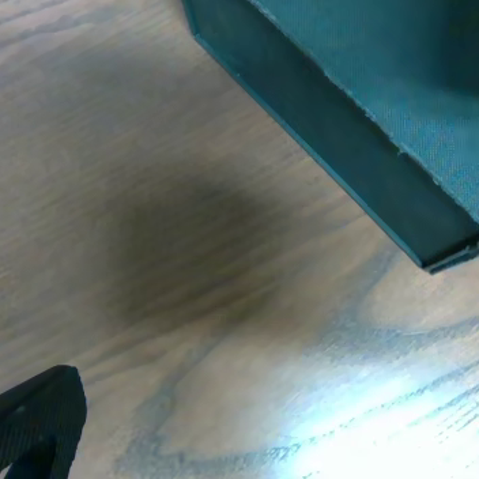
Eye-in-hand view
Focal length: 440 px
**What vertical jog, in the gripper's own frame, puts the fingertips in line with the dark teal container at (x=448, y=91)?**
Up 0.051 meters.

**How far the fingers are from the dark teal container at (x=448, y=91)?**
0.108 meters.

